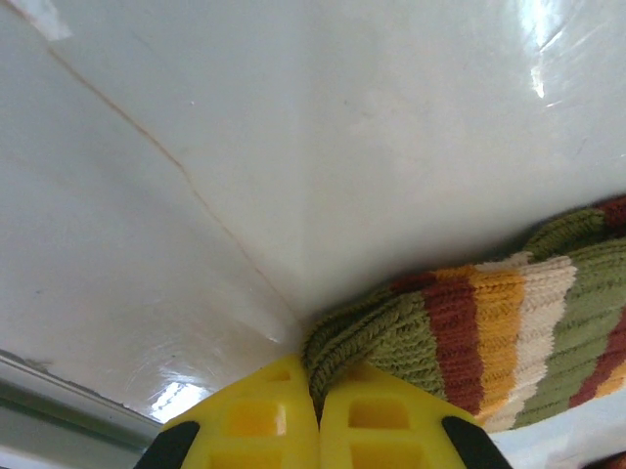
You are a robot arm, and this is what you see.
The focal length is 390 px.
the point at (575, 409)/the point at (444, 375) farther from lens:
the point at (575, 409)
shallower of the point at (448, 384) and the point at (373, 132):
the point at (373, 132)
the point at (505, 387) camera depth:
10.4 cm
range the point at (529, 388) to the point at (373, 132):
9.4 cm
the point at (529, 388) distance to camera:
11.0 cm
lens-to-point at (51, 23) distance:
4.4 cm
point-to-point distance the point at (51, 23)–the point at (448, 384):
10.3 cm
